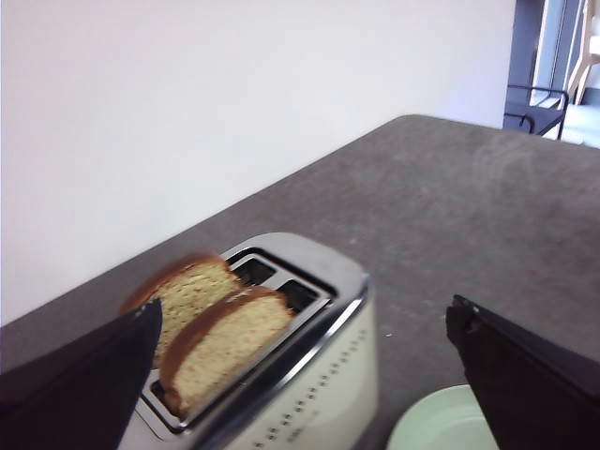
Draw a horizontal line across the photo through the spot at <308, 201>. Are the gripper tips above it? no
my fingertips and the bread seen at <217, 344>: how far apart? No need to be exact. 18 cm
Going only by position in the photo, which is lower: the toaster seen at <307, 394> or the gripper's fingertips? the toaster seen at <307, 394>
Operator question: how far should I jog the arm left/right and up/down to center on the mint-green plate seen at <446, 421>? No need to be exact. 14 cm right, 27 cm down
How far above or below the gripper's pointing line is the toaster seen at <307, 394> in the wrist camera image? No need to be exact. 16 cm down
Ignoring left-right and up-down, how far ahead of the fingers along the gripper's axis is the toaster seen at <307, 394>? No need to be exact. 14 cm
